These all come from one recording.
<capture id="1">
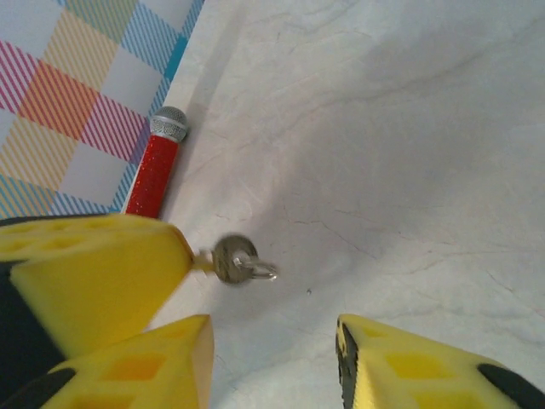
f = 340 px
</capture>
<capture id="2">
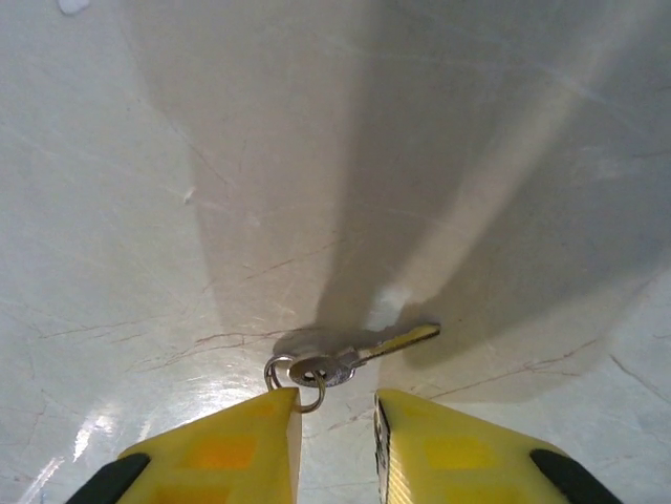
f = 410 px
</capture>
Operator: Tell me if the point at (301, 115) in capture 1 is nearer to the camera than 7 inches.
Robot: No.
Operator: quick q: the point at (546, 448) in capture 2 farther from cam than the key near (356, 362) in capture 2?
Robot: No.
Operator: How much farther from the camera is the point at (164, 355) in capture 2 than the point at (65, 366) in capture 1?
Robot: 1.5 inches.
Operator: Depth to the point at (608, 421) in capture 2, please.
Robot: ~3.5 inches.
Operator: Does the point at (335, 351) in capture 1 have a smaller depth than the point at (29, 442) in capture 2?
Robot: No.
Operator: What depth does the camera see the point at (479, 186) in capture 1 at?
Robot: ~8.7 inches.
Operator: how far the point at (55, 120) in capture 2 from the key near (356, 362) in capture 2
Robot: ~2.9 inches.
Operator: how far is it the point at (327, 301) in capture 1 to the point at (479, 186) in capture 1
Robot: ~5.3 inches.
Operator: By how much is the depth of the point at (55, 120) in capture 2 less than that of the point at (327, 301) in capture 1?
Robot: 7.6 inches.
